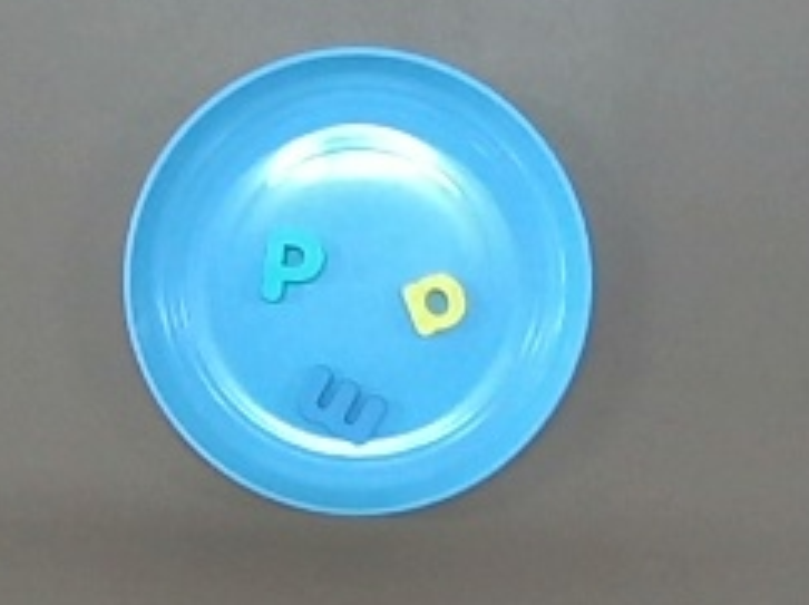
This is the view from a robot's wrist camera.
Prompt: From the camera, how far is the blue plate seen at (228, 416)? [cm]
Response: ~56.4cm

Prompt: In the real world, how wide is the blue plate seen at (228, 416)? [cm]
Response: ~19.7cm

